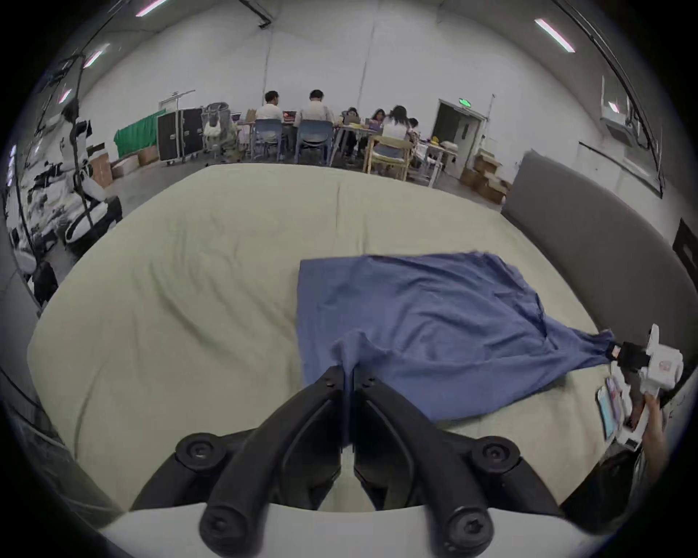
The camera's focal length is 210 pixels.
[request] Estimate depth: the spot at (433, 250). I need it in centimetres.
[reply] 54.2
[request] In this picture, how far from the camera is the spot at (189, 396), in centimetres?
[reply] 19.1
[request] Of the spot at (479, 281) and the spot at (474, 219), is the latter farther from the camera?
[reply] yes
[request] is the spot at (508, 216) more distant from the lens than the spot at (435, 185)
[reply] no
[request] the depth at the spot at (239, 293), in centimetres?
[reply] 33.3
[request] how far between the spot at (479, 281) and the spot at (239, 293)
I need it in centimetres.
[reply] 51.8
